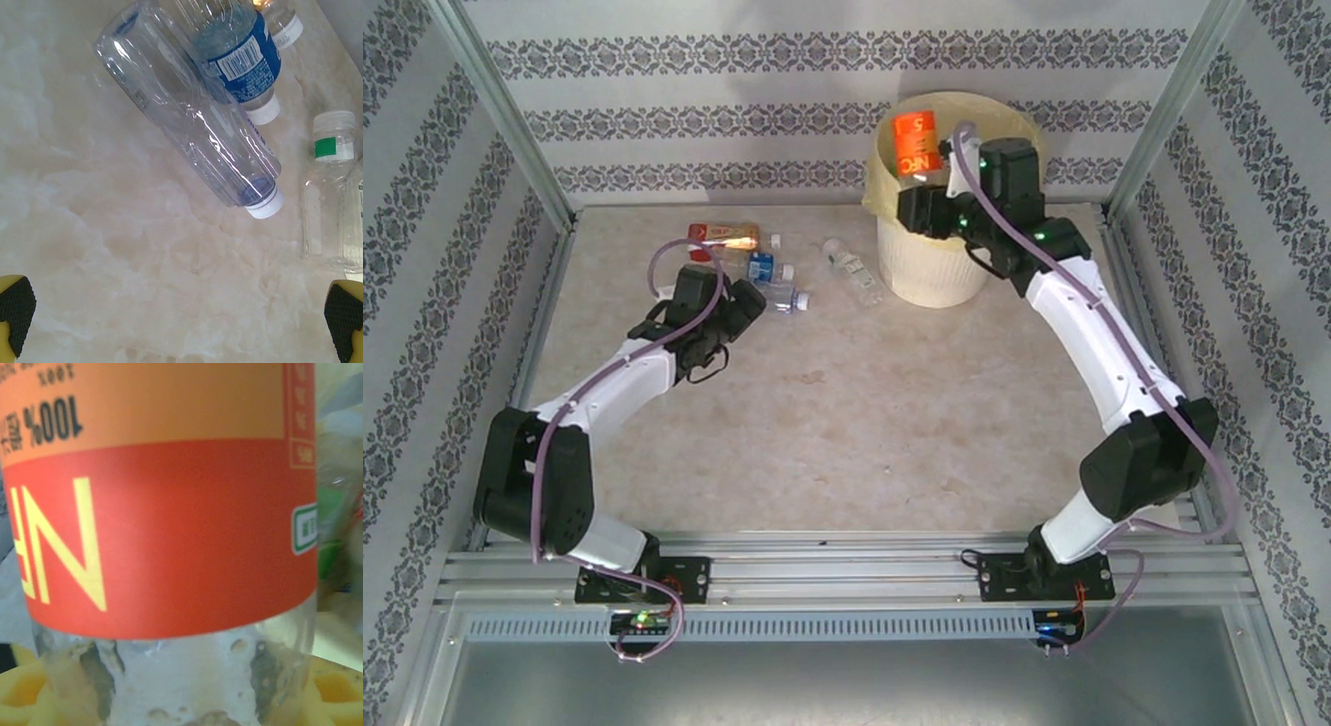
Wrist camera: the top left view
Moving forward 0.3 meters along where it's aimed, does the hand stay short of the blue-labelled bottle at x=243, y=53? No
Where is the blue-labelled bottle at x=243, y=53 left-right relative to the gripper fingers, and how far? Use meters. 0.043 meters to the right
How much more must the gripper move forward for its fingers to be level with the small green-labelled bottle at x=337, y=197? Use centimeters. Approx. 19.8 centimeters
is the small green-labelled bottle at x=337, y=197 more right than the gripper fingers Yes
